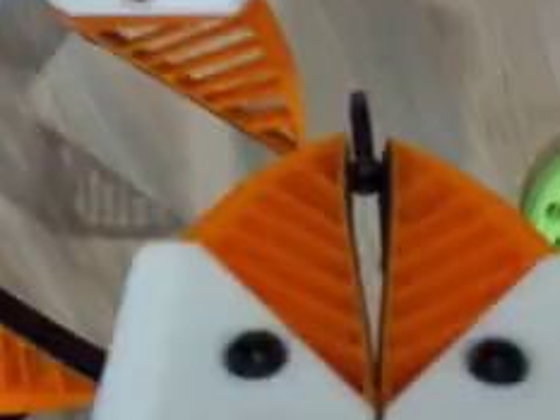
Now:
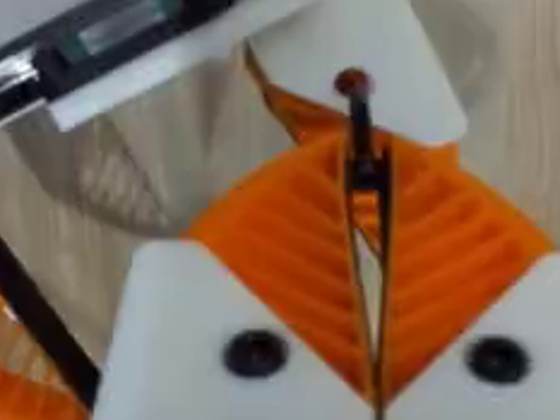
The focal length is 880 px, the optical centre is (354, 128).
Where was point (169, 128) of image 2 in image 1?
[126, 131]
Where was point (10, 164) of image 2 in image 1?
[8, 218]
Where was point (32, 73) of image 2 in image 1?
out of view
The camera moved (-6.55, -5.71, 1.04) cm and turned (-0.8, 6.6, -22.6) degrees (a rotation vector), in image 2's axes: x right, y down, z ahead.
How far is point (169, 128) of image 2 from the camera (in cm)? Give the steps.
Match in image 1: (126, 131)
Lens distortion: small
Without the rotation = (126, 131) rotated by (0.8, -6.6, 22.6) degrees = (36, 7)
Disparity in x = 36 - 169 = -133 px
Pixels from centre = 36 - 354 = -318 px
Depth = (focal length · move right - pixels from centre · move ahead) / disparity = (880 · (-6.55) - (-318) · 1.04) / (-133) = (-5764 - (-330.72)) / (-133) = -5433.28 / (-133) = 40.9 cm
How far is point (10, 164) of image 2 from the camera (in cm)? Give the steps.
Match in image 1: (8, 218)
Lens distortion: small
Without the rotation = (8, 218) rotated by (0.8, -6.6, 22.6) degrees = (-119, 43)
Disparity in x = -119 - 10 = -129 px
Pixels from centre = -119 - 354 = -473 px
Depth = (focal length · move right - pixels from centre · move ahead) / disparity = (880 · (-6.55) - (-473) · 1.04) / (-129) = (-5764 - (-491.92)) / (-129) = -5272.08 / (-129) = 40.9 cm
